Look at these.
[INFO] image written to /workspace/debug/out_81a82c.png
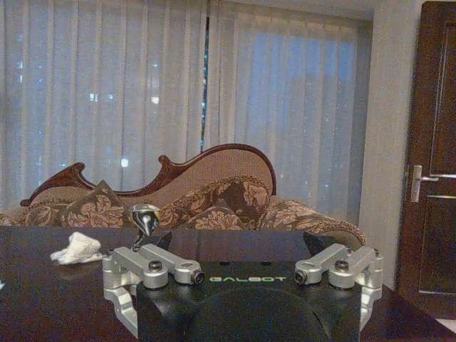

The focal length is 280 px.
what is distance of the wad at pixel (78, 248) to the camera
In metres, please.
0.49 metres.
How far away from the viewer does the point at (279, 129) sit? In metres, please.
2.71 metres.
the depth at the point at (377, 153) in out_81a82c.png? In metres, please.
2.14 metres.
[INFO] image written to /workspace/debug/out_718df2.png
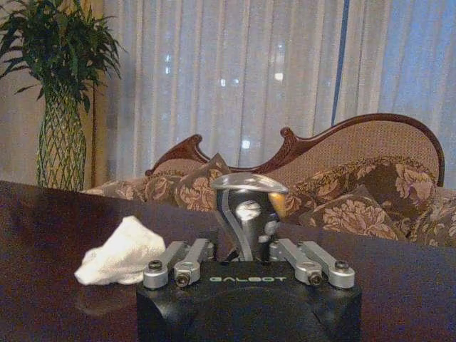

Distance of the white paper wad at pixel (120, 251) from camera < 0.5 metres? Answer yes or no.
Yes.
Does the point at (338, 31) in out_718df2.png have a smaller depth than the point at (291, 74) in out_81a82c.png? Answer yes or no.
Yes.
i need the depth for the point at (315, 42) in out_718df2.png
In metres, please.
2.08 metres.
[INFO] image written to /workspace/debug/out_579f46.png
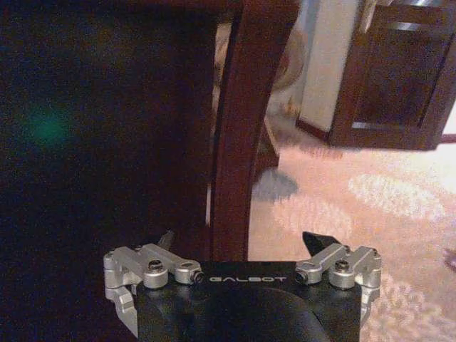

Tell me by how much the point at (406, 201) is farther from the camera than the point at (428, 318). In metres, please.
0.59 metres.
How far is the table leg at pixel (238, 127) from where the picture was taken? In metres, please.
0.42 metres.
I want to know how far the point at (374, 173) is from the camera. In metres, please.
1.60 metres.
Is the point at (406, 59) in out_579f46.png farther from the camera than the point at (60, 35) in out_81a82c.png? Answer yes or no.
No.
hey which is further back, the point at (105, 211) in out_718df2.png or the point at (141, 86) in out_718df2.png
The point at (141, 86) in out_718df2.png.
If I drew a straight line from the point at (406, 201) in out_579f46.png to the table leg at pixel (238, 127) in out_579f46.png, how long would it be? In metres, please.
1.26 metres.
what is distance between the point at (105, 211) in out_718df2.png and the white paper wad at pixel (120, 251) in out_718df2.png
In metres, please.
0.22 metres.
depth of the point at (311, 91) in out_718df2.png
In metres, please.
2.13 metres.
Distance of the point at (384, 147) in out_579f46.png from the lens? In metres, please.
2.06 metres.
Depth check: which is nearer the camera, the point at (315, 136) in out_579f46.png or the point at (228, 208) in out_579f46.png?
The point at (228, 208) in out_579f46.png.
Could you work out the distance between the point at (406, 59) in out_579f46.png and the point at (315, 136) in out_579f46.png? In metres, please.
0.76 metres.
